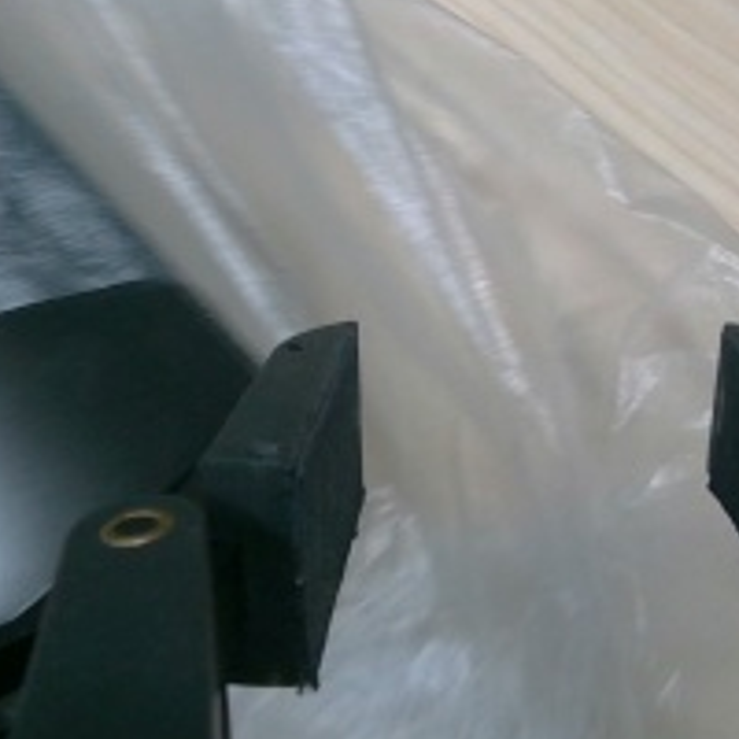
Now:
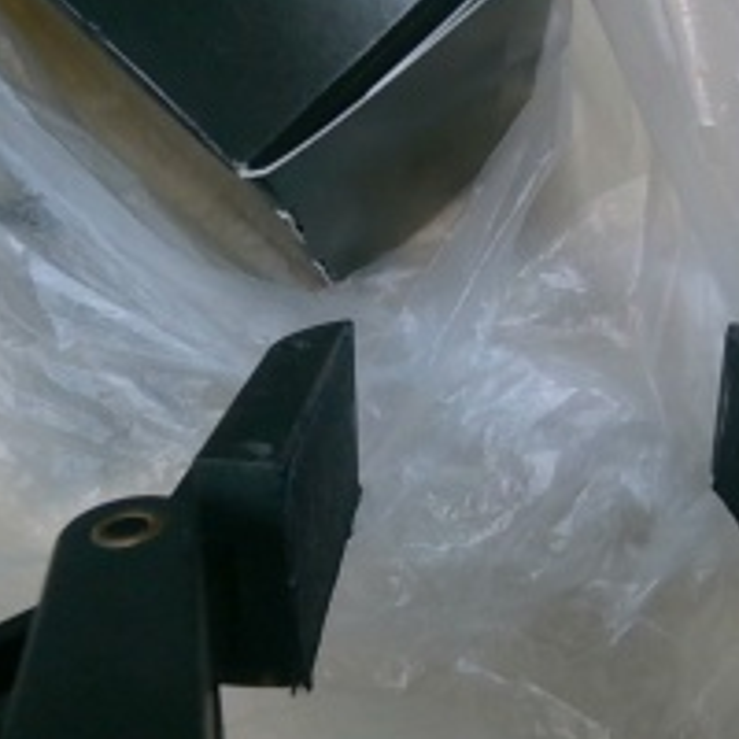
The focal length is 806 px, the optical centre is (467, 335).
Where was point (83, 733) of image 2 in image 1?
on the gripper
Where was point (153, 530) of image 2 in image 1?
on the gripper
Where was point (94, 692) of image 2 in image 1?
on the gripper
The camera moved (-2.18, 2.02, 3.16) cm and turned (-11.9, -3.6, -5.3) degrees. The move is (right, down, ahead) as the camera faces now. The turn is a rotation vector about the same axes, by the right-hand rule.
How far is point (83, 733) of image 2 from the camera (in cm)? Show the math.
In image 1: it moves with the camera, so can't triangulate
Depth ≈ 4.7 cm
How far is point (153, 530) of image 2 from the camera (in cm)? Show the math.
In image 1: it moves with the camera, so can't triangulate
Depth ≈ 6.7 cm
